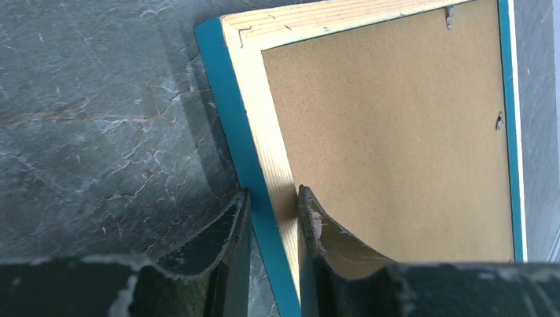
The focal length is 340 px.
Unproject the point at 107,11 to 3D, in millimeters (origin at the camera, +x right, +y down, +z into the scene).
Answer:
(-58, -49, 112)

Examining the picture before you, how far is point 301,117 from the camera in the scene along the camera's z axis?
0.159m

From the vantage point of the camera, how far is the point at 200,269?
0.222ft

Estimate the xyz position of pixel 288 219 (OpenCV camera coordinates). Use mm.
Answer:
(4, 27, 149)

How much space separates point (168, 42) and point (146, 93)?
0.070 feet

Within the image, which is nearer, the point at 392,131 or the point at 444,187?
the point at 392,131

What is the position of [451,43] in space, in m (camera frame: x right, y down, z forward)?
(0.131, -0.088, 0.259)

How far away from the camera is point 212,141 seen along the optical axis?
0.463 feet

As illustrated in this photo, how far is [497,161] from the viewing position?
34.5 cm

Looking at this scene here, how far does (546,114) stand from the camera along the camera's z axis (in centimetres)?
51.6

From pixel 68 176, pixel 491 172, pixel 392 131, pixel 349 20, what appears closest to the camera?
pixel 68 176

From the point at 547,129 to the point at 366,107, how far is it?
1.630ft

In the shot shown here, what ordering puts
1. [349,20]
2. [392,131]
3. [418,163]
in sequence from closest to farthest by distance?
[349,20] < [392,131] < [418,163]

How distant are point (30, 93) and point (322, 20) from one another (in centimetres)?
11.4

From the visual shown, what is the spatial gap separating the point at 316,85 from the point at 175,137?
7.2 cm

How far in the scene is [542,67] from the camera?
487 millimetres

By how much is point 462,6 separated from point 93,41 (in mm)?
270

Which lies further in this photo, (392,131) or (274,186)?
(392,131)

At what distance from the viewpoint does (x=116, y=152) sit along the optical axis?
0.117 meters

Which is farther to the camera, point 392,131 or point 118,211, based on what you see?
point 392,131

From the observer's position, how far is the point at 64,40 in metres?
0.105

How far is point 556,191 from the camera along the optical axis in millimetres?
599

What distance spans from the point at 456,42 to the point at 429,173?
10.8cm
